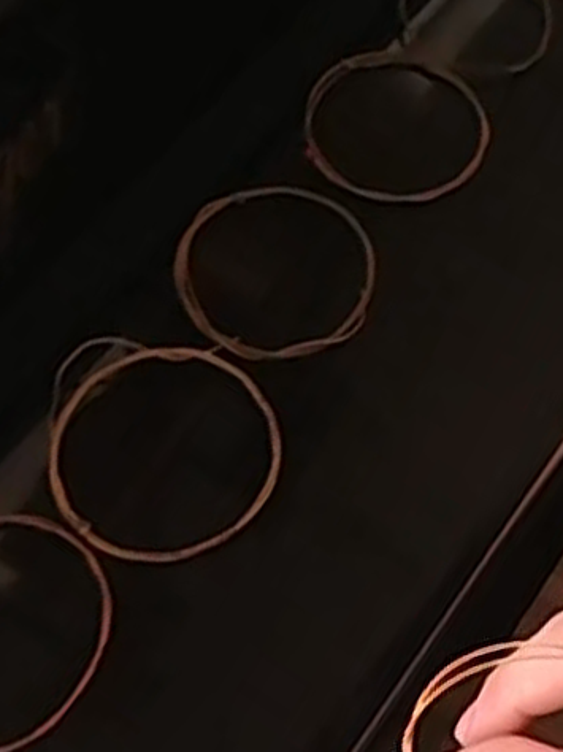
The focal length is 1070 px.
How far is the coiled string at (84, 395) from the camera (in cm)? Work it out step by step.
Edges: (47, 455), (282, 455)
True size ≈ 7.8 cm
Size in pixels = 282 - 47 = 235 px
Distance = focal length · true size / size in pixels = 1070 · 7.8 / 235 = 35.5 cm
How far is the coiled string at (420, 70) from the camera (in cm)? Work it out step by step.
Edges: (303, 124), (491, 124)
True size ≈ 7.4 cm
Size in pixels = 491 - 303 = 188 px
Distance = focal length · true size / size in pixels = 1070 · 7.4 / 188 = 42.1 cm
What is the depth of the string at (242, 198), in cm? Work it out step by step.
Edges: (172, 272), (376, 272)
True size ≈ 7.5 cm
Size in pixels = 376 - 172 = 204 px
Distance = focal length · true size / size in pixels = 1070 · 7.5 / 204 = 39.3 cm
